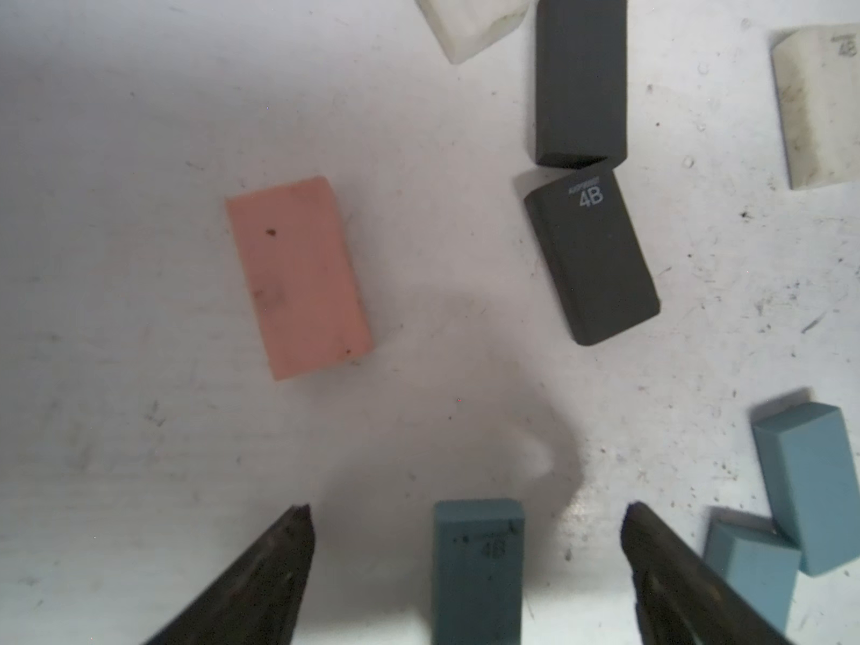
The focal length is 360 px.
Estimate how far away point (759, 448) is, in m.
0.116
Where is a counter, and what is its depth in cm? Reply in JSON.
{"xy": [90, 280], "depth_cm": 9.1}
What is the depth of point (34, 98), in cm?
9.0
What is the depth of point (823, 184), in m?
0.112
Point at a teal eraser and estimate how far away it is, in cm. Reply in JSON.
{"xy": [477, 571], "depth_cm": 9.6}
